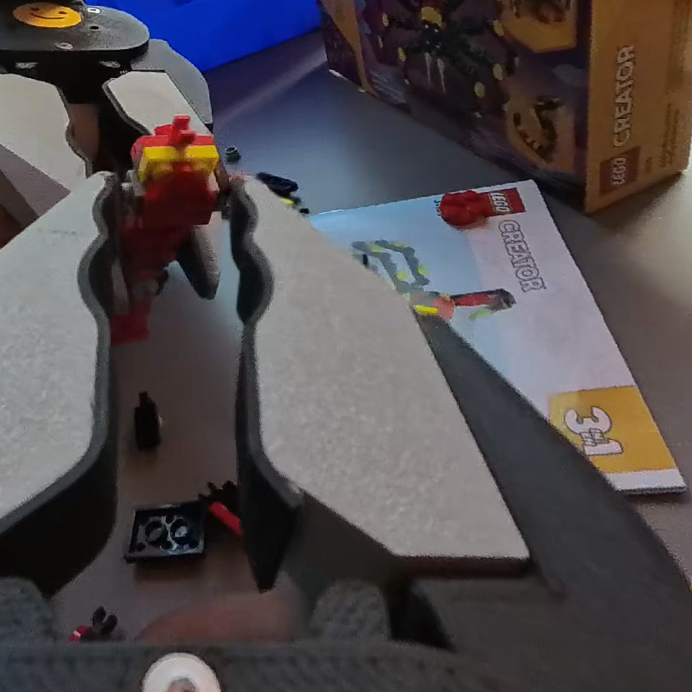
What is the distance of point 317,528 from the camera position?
0.238 ft

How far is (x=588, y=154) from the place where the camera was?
0.248 m

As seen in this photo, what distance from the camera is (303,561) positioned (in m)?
0.077

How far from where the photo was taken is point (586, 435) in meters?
0.206

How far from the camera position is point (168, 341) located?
255 mm

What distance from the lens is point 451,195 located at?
0.273 meters

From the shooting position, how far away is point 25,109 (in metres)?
0.171

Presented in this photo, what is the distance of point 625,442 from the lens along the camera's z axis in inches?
8.01

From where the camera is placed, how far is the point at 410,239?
268 mm
